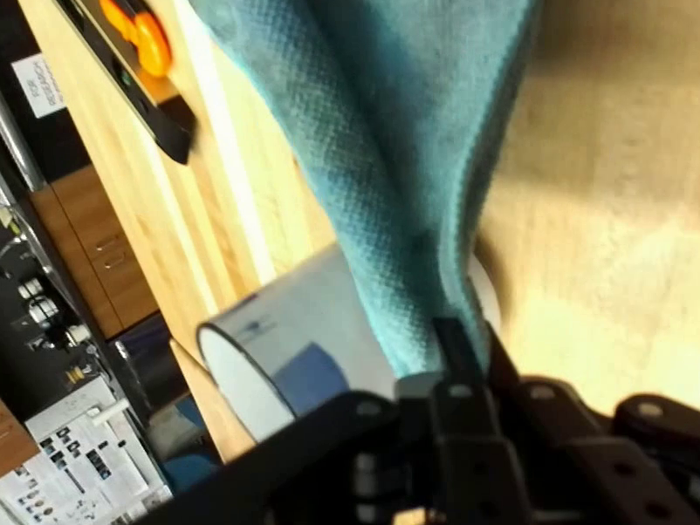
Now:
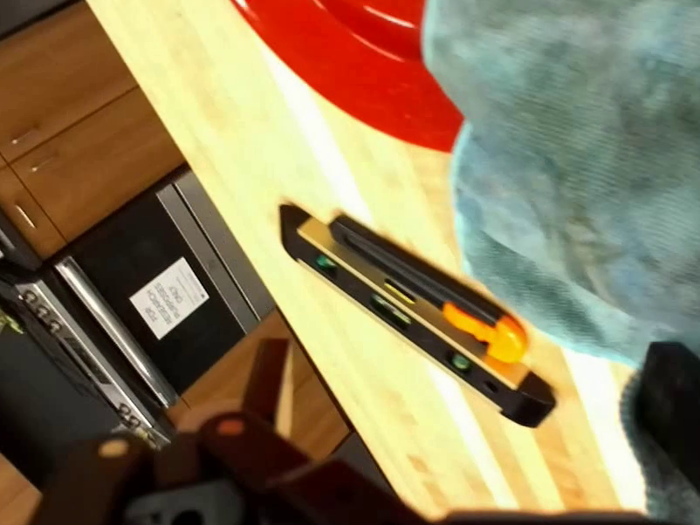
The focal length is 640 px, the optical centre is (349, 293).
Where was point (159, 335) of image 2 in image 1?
[38, 114]
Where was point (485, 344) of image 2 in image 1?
[134, 48]
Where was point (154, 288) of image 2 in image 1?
[42, 61]
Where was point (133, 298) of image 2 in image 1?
[15, 65]
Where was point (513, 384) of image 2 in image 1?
[155, 101]
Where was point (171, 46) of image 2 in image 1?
out of view
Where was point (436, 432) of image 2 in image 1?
[146, 185]
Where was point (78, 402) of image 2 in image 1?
out of view
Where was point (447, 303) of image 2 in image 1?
out of view
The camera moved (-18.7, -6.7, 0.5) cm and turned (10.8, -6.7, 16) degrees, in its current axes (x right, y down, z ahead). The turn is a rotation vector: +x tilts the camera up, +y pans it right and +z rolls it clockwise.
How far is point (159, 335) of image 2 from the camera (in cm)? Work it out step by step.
Same point in image 1: (38, 114)
Lens distortion: small
Corrected for the turn = (38, 114) rotated by (-10.8, 6.7, -16) degrees = (113, 318)
Disparity in x = 113 - 159 = -46 px
Pixels from centre = 113 - 349 = -236 px
Depth = (focal length · move right - pixels from centre · move ahead) / disparity = (640 · (-18.7) - (-236) · 0.5) / (-46) = (-11968 - (-118)) / (-46) = -11850 / (-46) = 257.6 cm
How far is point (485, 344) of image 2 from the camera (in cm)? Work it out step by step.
Same point in image 1: (134, 48)
Lens distortion: small
Corrected for the turn = (134, 48) rotated by (-10.8, 6.7, -16) degrees = (183, 235)
Disparity in x = 183 - 485 = -302 px
Pixels from centre = 183 - 349 = -166 px
Depth = (focal length · move right - pixels from centre · move ahead) / disparity = (640 · (-18.7) - (-166) · 0.5) / (-302) = (-11968 - (-83)) / (-302) = -11885 / (-302) = 39.4 cm
